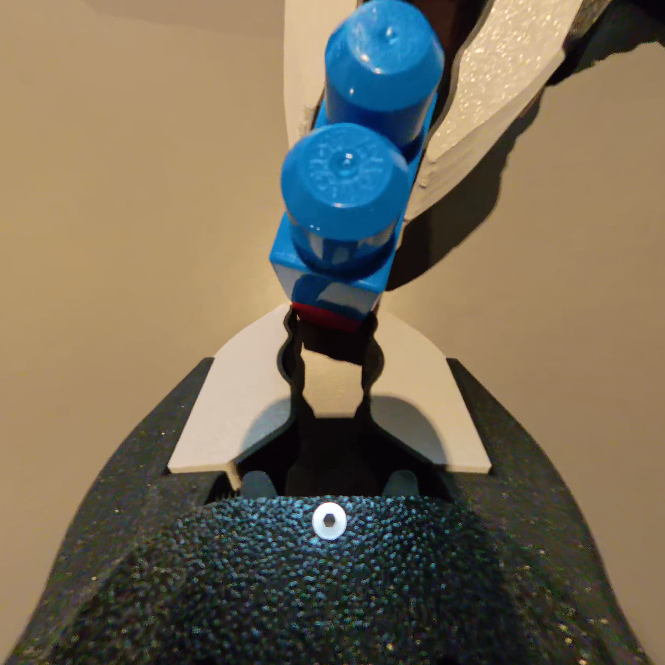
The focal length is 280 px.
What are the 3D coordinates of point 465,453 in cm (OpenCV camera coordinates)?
(3.2, 2.9, 6.6)

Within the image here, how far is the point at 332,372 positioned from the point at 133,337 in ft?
0.342

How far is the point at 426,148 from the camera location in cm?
8.4

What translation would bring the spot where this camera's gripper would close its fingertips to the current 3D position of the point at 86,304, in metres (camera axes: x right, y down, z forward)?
(-0.129, -0.005, 0.002)

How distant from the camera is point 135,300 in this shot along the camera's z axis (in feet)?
0.482

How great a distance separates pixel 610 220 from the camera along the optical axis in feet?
0.517

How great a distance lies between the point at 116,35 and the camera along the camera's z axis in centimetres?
17.2

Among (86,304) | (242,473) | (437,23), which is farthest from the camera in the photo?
(86,304)

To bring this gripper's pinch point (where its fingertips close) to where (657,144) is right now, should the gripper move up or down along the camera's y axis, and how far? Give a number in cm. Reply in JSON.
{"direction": "up", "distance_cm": 10.2}

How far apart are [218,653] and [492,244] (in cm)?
18.2

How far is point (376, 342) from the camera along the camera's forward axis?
4.03 inches

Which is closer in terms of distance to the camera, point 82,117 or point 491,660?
point 491,660

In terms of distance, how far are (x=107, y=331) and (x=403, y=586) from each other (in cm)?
16.7

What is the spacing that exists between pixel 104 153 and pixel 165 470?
7.48 inches

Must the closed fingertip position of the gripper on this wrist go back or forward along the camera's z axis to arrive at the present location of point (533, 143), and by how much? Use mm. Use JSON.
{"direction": "forward", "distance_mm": 21}

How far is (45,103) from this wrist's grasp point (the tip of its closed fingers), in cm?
21.1

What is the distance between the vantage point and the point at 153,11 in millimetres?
175

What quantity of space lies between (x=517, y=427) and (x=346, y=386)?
81mm

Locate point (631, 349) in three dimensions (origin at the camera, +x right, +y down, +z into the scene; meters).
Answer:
(0.157, 0.009, 0.146)

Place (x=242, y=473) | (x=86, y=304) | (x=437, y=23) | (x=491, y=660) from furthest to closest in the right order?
(x=86, y=304), (x=437, y=23), (x=242, y=473), (x=491, y=660)

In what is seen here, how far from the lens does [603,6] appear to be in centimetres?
7.0

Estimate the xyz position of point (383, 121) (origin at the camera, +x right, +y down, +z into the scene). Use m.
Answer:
(0.011, -0.047, 0.062)

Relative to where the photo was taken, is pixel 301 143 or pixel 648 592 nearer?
pixel 301 143

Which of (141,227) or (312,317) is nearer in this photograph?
(312,317)

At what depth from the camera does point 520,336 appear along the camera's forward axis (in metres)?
0.147

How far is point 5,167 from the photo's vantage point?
15.7 centimetres

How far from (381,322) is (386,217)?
6.2cm
